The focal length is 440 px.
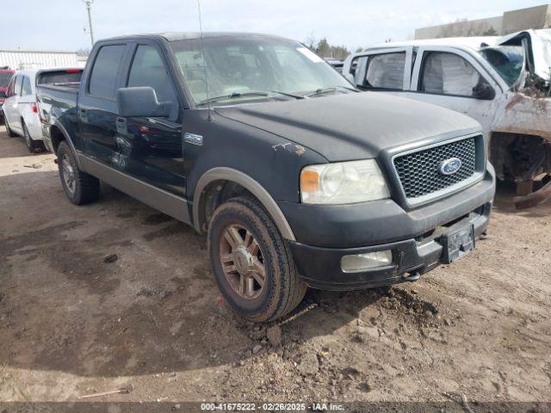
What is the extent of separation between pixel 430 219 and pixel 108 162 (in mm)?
3242

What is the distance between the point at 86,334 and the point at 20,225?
108 inches

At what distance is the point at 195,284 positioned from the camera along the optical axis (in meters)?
3.56

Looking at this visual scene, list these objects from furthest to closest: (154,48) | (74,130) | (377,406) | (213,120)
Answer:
(74,130) > (154,48) > (213,120) > (377,406)

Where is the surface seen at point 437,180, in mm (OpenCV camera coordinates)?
(979, -158, 2680)

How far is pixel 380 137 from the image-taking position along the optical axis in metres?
2.53

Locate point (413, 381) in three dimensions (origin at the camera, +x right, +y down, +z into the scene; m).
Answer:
(0.75, 0.96, 2.43)

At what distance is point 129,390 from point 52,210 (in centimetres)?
381

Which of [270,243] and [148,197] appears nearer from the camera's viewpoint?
[270,243]

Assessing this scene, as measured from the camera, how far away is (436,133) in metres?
2.71

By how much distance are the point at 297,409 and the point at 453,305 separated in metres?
1.44

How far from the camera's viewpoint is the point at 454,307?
10.1ft

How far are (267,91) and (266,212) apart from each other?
1246 mm

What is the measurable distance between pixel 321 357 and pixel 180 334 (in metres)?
0.95

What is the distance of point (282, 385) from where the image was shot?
2445mm

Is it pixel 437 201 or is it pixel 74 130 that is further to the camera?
pixel 74 130

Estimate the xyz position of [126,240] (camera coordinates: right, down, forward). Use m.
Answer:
(-1.52, 0.35, 4.54)

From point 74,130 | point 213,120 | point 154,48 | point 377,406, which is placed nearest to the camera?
point 377,406

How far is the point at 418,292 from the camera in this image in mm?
3250

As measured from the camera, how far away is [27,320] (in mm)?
3158

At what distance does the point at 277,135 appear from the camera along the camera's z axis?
8.52ft

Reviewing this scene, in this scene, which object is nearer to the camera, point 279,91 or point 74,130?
point 279,91

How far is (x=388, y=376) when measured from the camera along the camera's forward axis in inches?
97.6
